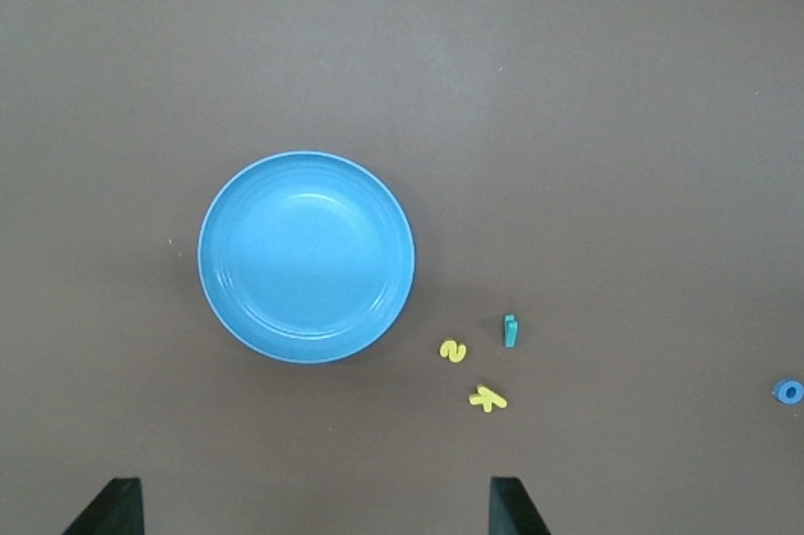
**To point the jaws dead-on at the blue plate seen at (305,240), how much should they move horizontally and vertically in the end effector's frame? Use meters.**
left by 0.037; up by 0.055

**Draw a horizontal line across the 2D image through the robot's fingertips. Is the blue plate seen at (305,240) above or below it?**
above

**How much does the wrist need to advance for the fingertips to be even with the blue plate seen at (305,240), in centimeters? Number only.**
39.8

